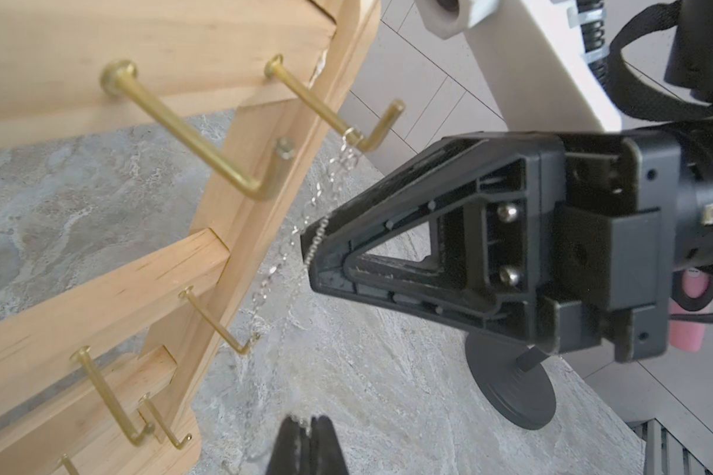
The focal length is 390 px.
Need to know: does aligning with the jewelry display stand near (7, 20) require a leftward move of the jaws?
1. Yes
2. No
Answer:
1
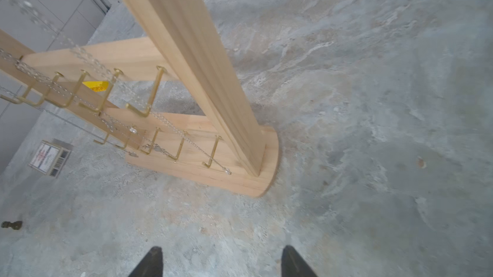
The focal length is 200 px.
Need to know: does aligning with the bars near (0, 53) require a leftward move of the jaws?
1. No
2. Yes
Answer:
2
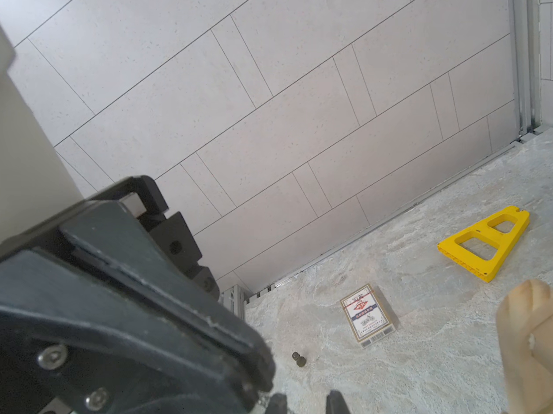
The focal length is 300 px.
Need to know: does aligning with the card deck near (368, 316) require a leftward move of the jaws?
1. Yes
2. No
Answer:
2
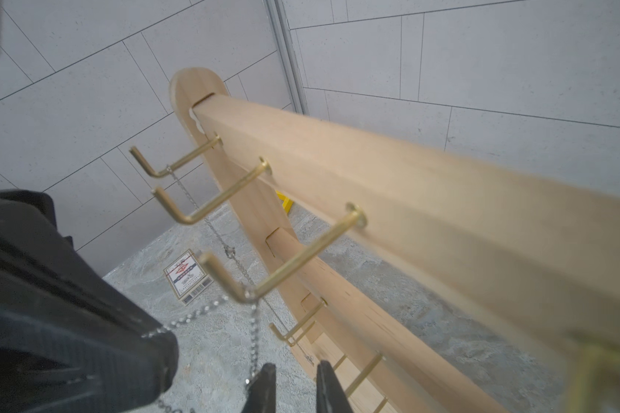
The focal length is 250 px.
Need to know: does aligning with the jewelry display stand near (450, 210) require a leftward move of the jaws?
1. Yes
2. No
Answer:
2
